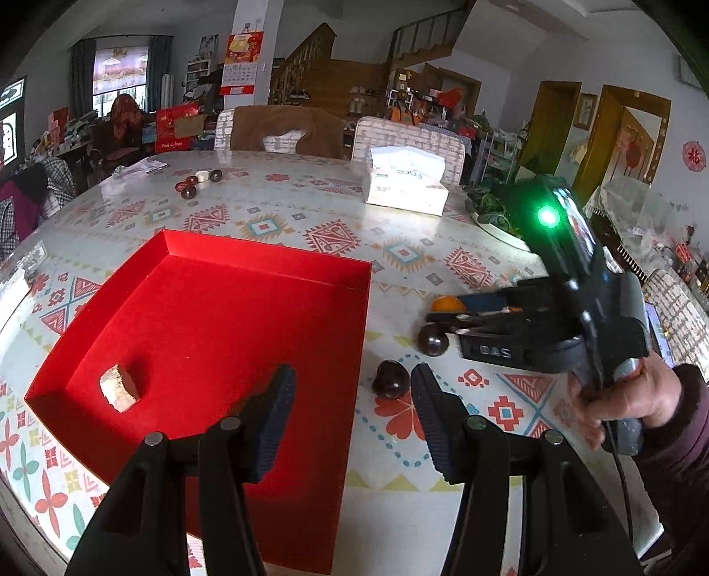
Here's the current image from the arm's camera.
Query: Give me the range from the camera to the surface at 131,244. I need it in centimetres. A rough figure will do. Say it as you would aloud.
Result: Twenty-seven centimetres
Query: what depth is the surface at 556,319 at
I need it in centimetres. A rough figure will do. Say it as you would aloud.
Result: Eleven centimetres
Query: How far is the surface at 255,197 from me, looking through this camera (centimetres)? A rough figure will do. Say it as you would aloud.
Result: Forty centimetres
